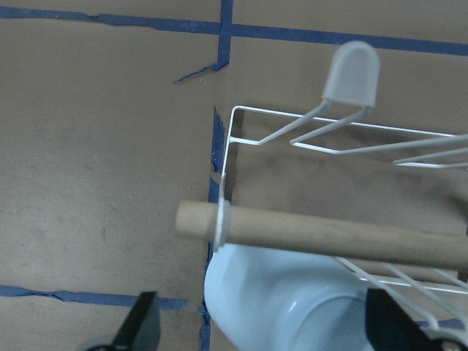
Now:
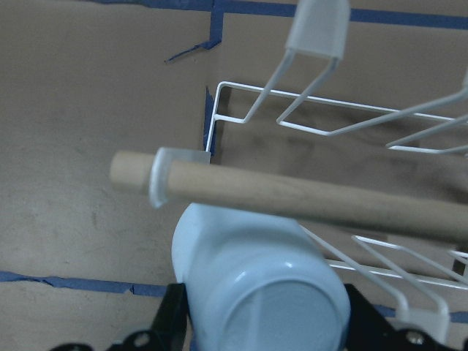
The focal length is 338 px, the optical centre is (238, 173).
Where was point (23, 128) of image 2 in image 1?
[32, 145]
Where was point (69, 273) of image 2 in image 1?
[79, 287]
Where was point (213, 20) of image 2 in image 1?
[220, 43]
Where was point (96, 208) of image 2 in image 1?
[105, 223]
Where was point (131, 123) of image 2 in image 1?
[140, 141]
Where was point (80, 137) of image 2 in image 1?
[90, 154]
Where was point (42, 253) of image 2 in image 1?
[51, 268]
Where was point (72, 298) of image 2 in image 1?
[81, 312]
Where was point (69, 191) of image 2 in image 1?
[79, 208]
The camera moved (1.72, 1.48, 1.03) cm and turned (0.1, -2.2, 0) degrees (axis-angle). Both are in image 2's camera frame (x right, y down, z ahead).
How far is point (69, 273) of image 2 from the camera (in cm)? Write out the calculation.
In image 1: (79, 287)
Lens distortion: small
Corrected for the turn = (79, 287) rotated by (-0.1, 2.2, 0) degrees = (94, 286)
Disparity in x = 94 - 69 = 25 px
Pixels from centre = 94 - 238 = -144 px
Depth = (focal length * move right - pixels from centre * move ahead) / disparity = (338 * 1.72 - (-144) * 1.03) / 25 = (581.36 - (-148.32)) / 25 = 729.68 / 25 = 29.2 cm
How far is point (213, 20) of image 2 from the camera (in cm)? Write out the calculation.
In image 1: (220, 43)
Lens distortion: small
Corrected for the turn = (220, 43) rotated by (-0.1, 2.2, 0) degrees = (233, 44)
Disparity in y = 44 - 20 = 24 px
Pixels from centre = 44 - 173 = -129 px
Depth = (focal length * move down - pixels from centre * move ahead) / disparity = (338 * 1.48 - (-129) * 1.03) / 24 = (500.24 - (-132.87)) / 24 = 633.11 / 24 = 26.4 cm
